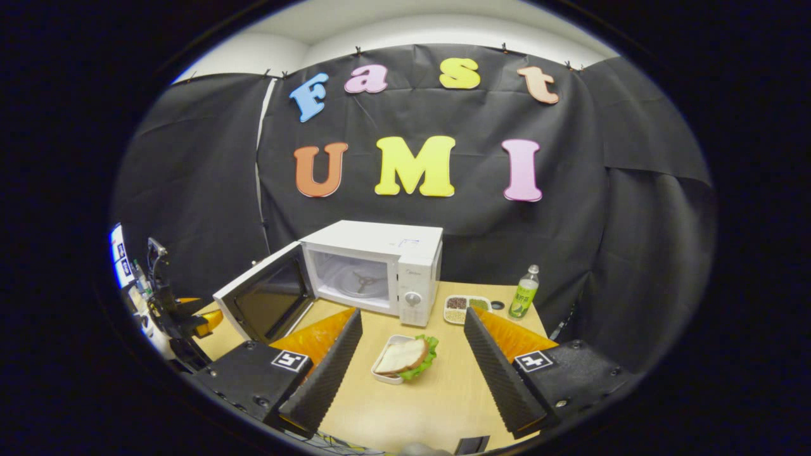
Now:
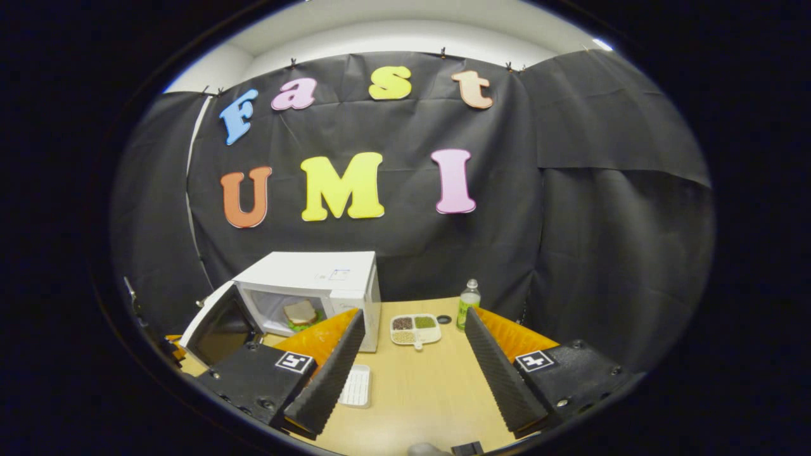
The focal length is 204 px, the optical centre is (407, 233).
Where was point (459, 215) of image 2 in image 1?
[525, 203]
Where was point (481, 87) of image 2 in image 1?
[547, 83]
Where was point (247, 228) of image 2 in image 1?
[318, 198]
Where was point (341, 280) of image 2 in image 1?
[410, 248]
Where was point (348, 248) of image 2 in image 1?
[416, 223]
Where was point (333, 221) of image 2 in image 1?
[404, 197]
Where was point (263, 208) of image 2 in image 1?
[336, 180]
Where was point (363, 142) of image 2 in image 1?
[437, 126]
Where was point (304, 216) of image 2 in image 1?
[377, 190]
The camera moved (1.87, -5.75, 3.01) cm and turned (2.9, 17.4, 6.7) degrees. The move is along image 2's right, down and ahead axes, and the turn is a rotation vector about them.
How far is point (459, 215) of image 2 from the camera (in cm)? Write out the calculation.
Match in image 1: (525, 203)
Lens distortion: too large to triangulate
Estimated depth ≈ 85.1 cm
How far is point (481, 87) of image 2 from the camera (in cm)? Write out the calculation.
Match in image 1: (547, 83)
Lens distortion: too large to triangulate
Estimated depth ≈ 71.1 cm
